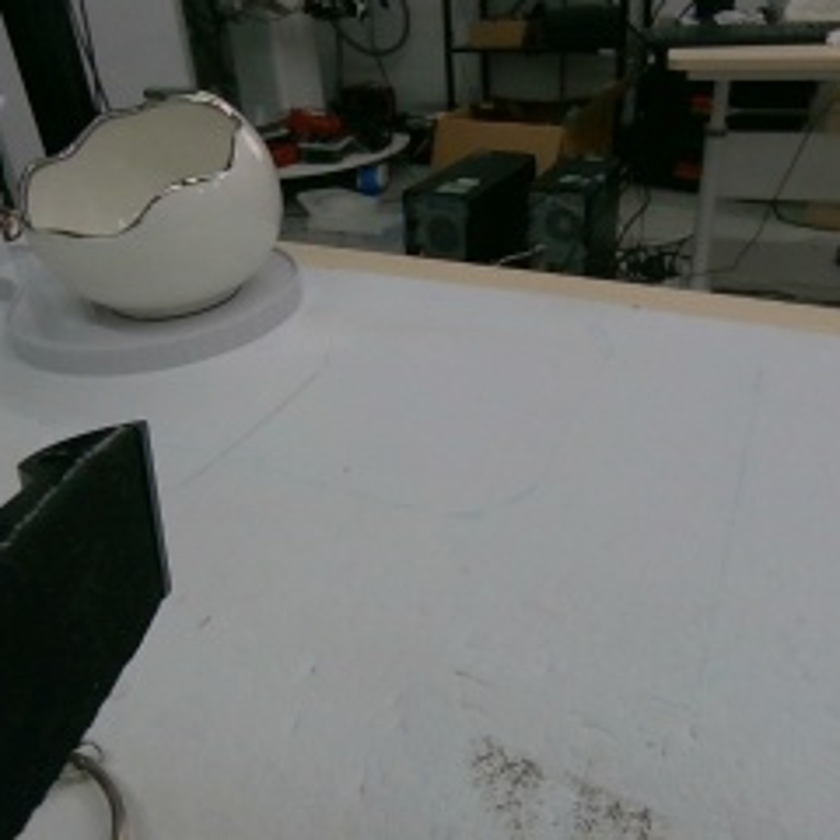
For a 5.9 cm opening, is the bowl @ (110,183) narrow enough?
Answer: Nope
